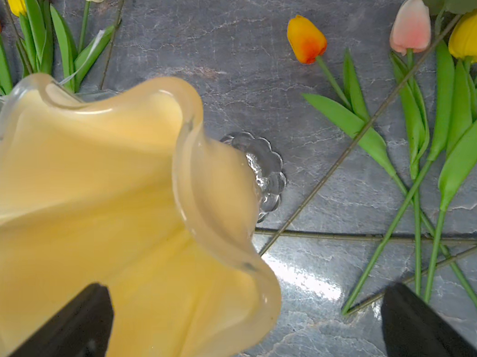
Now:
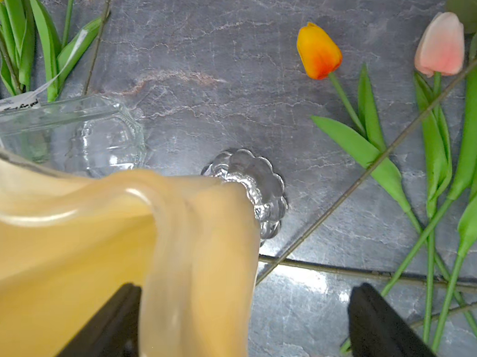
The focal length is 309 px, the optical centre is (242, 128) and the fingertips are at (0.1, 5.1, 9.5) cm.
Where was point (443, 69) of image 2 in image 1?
[414, 46]
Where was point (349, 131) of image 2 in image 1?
[337, 106]
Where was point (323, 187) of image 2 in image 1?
[317, 161]
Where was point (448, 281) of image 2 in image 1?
[434, 236]
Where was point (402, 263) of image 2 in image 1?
[391, 224]
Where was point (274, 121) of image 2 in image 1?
[270, 105]
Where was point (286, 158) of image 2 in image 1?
[283, 137]
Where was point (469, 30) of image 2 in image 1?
[434, 12]
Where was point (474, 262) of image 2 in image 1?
[456, 218]
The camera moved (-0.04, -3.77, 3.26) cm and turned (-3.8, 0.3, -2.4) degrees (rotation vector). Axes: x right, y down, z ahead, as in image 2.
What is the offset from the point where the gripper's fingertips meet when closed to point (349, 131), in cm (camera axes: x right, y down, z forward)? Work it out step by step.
Same point in image 1: (337, 106)
Lens distortion: small
Without the rotation = (337, 106) rotated by (3.8, -0.3, 2.4) degrees = (337, 89)
Shift in y = 89 - 131 = -42 px
Pixels from centre = 89 - 128 = -39 px
Depth = (focal length · move down - pixels from centre · move ahead) / shift = (309 · (-3.77) - (-39) · 3.26) / (-42) = (-1164.93 - (-127.14)) / (-42) = -1037.79 / (-42) = 24.7 cm
Right of the camera = (x - centre x) · depth / focal length = (349 - 242) · 24.7 / 309 = 8.6 cm
Down from the camera = (y - centre y) · depth / focal length = (131 - 128) · 24.7 / 309 = 0.2 cm
From the fingertips = (right, down, depth) - fingertips = (8.6, 0.2, 24.7) - (0.1, 5.1, 9.5) = (8.5, -4.9, 15.2) cm
Would closing now pinch that exact spot? no
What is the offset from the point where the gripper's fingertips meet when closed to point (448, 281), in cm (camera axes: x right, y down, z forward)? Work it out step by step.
Same point in image 1: (434, 236)
Lens distortion: small
Without the rotation = (434, 236) rotated by (3.8, -0.3, 2.4) degrees = (424, 221)
Shift in y = 221 - 281 = -60 px
Pixels from centre = 221 - 128 = 93 px
Depth = (focal length · move down - pixels from centre · move ahead) / shift = (309 · (-3.77) - 93 · 3.26) / (-60) = (-1164.93 - 303.18) / (-60) = -1468.11 / (-60) = 24.5 cm
Right of the camera ≈ 16.3 cm
Down from the camera ≈ 11.4 cm
From the fingertips = (right, down, depth) - fingertips = (16.3, 11.4, 24.5) - (0.1, 5.1, 9.5) = (16.2, 6.3, 15.0) cm
Would closing now pinch that exact spot? no
